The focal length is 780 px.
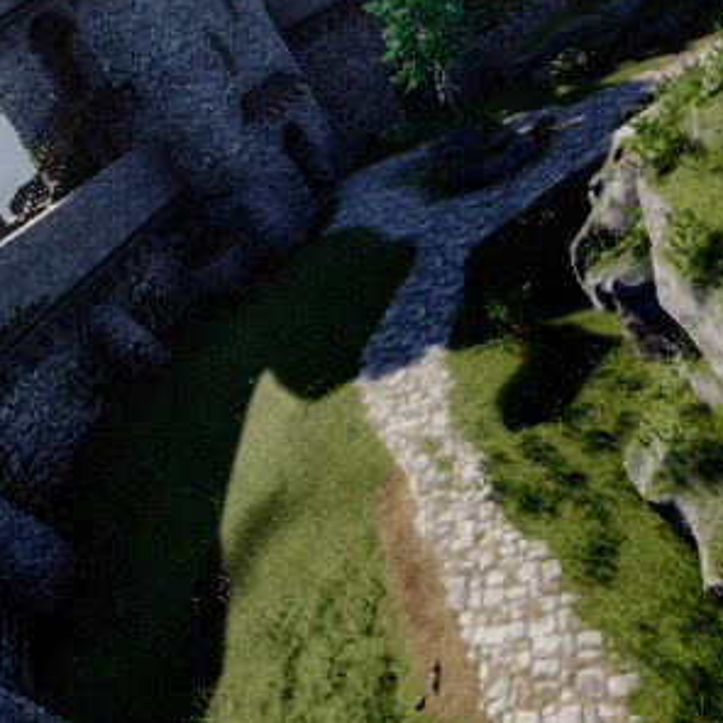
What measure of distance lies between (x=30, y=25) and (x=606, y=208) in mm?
27513

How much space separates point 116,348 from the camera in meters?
29.0

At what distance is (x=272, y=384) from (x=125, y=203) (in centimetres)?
1233

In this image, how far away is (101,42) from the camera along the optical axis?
3158cm

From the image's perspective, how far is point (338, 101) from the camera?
4512 cm

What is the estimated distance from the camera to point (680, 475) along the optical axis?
38.5 feet

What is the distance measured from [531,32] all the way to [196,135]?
1696cm

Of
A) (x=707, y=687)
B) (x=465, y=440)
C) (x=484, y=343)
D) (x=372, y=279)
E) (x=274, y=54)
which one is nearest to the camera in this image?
(x=707, y=687)

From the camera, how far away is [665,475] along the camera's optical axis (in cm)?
1189

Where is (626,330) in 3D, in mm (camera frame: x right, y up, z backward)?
(5036, 672, -14862)

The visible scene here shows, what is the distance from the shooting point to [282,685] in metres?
16.0

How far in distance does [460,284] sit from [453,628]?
11.0 m

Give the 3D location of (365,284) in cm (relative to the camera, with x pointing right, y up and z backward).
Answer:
(12, 267, -2554)

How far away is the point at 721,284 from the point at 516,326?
9.43m

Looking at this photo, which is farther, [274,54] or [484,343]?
[274,54]

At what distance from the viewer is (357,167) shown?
40099 mm

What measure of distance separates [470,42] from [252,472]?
29.9m

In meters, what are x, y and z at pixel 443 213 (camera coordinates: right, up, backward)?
(2.88, 5.31, -26.95)

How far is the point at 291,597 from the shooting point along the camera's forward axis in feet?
56.4

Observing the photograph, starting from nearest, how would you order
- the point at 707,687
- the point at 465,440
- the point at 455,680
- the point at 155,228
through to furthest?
the point at 707,687, the point at 455,680, the point at 465,440, the point at 155,228

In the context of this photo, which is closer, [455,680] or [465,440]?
[455,680]

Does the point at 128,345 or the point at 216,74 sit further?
the point at 216,74

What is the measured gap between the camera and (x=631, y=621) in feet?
36.7
